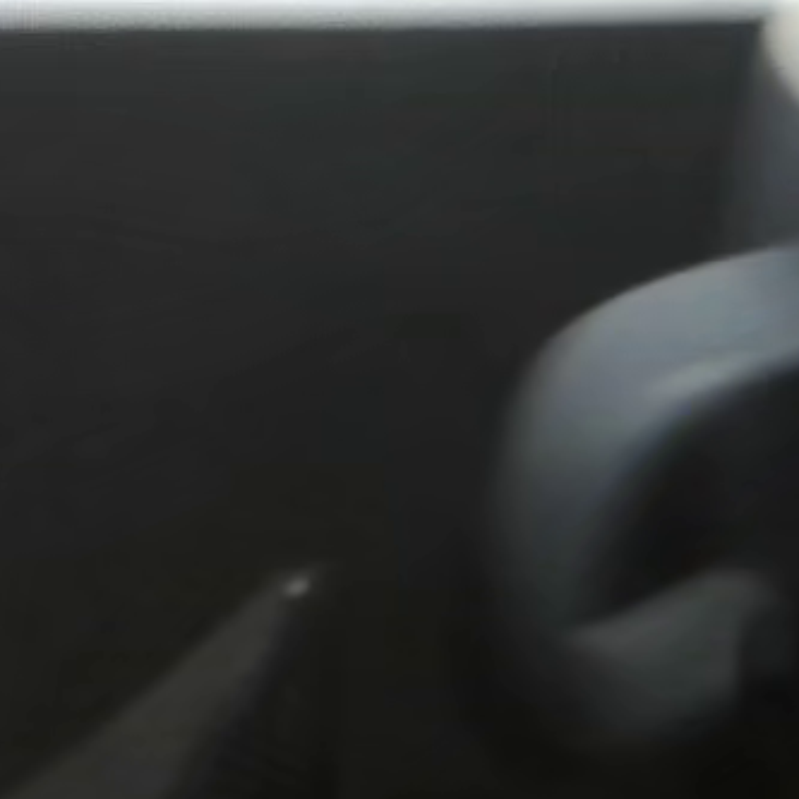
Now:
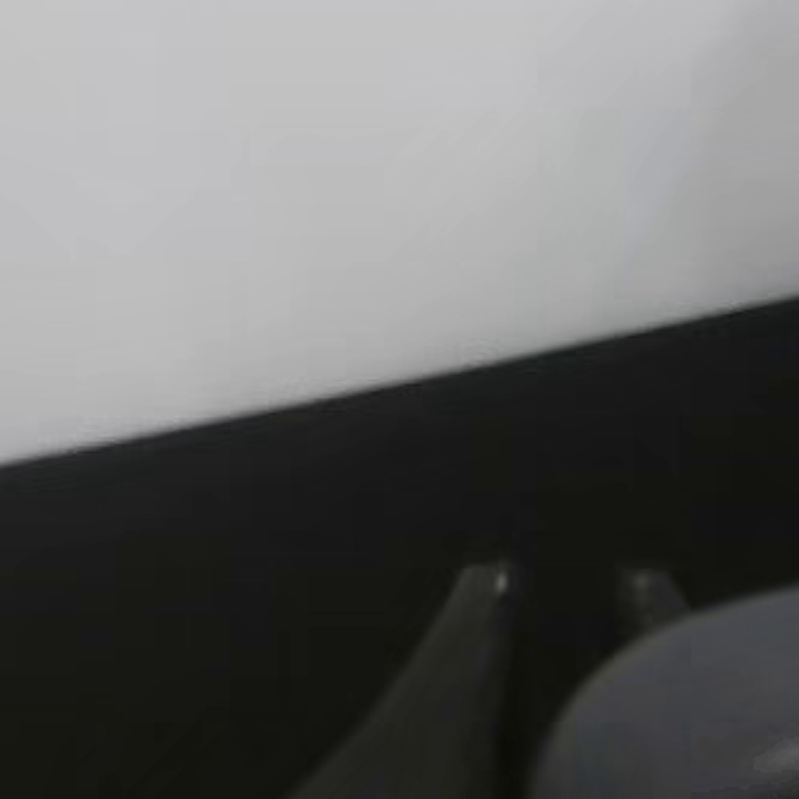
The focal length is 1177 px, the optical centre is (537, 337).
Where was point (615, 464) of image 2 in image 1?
[621, 106]
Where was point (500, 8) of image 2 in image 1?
out of view
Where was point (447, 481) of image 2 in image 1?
[485, 95]
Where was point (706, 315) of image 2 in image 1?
[727, 19]
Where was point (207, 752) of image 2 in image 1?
[273, 225]
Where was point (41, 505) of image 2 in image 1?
[158, 56]
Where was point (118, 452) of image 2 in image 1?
[223, 31]
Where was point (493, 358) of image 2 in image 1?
[542, 19]
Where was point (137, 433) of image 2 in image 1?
[240, 21]
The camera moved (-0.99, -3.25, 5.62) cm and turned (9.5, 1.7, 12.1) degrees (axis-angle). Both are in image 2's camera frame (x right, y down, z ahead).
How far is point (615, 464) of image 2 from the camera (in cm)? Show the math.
Same point in image 1: (621, 106)
Lens distortion: small
With the camera's turn undone = (621, 106) rotated by (-9.5, -1.7, -12.1) degrees = (556, 294)
Disparity in y = 294 - 464 = -170 px
Pixels from centre = 294 - 337 = -43 px
Depth = (focal length × move down - pixels from centre × move ahead) / disparity = (1177 × (-3.25) - (-43) × 5.62) / (-170) = (-3825.25 - (-241.66)) / (-170) = -3583.59 / (-170) = 21.1 cm
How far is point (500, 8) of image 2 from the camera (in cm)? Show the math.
Same point in image 1: out of view, so can't triangulate
Depth ≈ 21.8 cm
